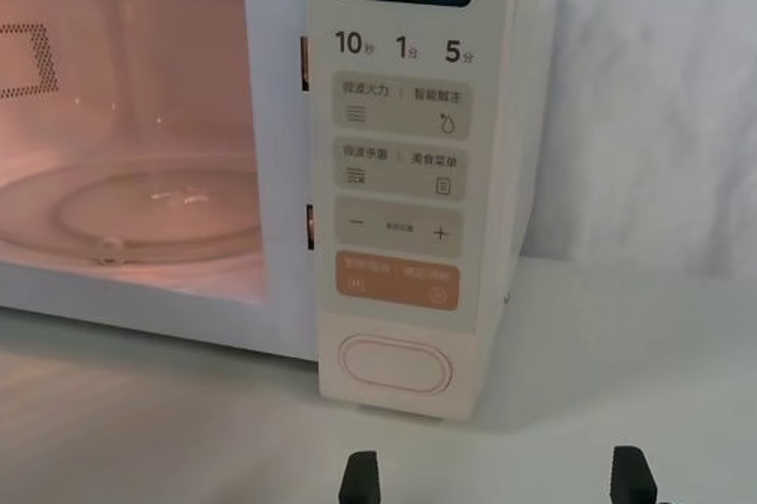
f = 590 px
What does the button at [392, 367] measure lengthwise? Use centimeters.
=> I'd say 5.7 centimeters.
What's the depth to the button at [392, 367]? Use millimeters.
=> Depth: 293 millimeters.
